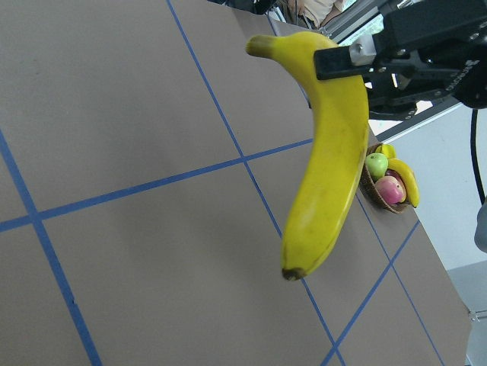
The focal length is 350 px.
Q: in camera coordinates (x forward, y right, z up), what is the position of the banana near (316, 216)? use cm.
A: (24.9, 5.2, -2.3)
